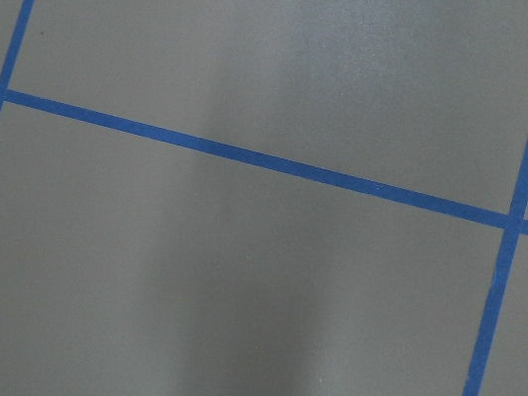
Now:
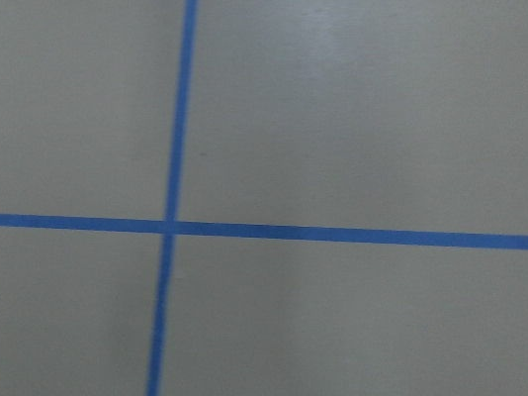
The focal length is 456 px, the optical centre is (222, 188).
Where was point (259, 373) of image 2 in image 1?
[43, 241]
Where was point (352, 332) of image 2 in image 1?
[133, 221]
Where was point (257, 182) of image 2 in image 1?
[85, 68]
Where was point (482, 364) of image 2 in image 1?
[239, 277]
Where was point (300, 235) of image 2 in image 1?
[109, 124]
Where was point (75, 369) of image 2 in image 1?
out of view
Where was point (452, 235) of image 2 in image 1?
[244, 152]
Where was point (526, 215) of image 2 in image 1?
[316, 148]
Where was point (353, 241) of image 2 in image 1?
[155, 139]
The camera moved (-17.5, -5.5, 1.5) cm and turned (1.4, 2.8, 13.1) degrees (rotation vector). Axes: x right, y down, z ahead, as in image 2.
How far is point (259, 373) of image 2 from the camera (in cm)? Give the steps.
Match in image 1: (43, 241)
Lens distortion: small
Without the rotation = (43, 241) rotated by (-1.4, -2.8, -13.1) degrees = (35, 296)
Disparity in x = 35 - 259 = -224 px
Pixels from centre = 35 - 222 = -187 px
Depth = (focal length · move right - pixels from centre · move ahead) / disparity = (456 · (-17.5) - (-187) · 1.5) / (-224) = (-7980 - (-280.5)) / (-224) = -7699.5 / (-224) = 34.4 cm
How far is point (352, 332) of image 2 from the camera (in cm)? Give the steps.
Match in image 1: (133, 221)
Lens distortion: small
Without the rotation = (133, 221) rotated by (-1.4, -2.8, -13.1) degrees = (121, 255)
Disparity in x = 121 - 352 = -231 px
Pixels from centre = 121 - 222 = -101 px
Depth = (focal length · move right - pixels from centre · move ahead) / disparity = (456 · (-17.5) - (-101) · 1.5) / (-231) = (-7980 - (-151.5)) / (-231) = -7828.5 / (-231) = 33.9 cm
